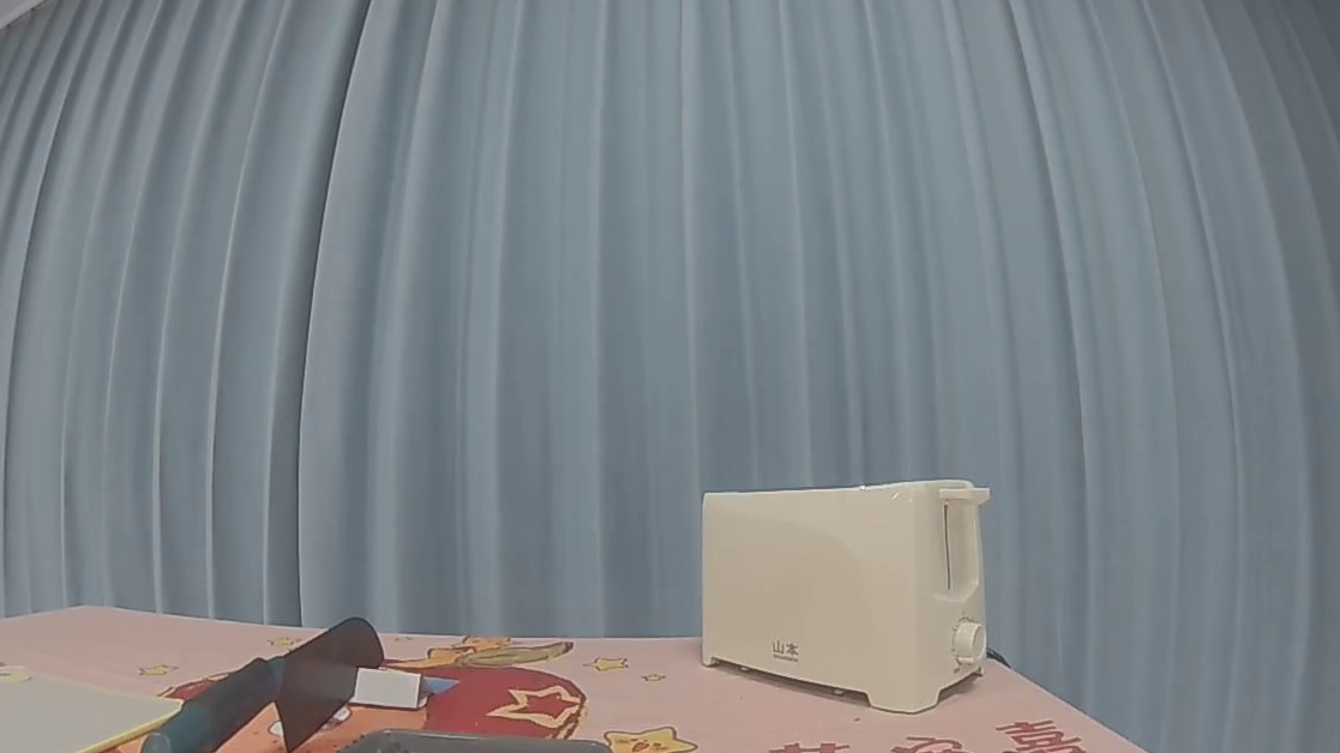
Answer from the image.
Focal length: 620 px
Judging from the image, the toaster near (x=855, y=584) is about 23.4 centimetres long.
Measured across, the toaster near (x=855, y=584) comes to 14.8 centimetres.
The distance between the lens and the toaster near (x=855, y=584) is 43.4 centimetres.
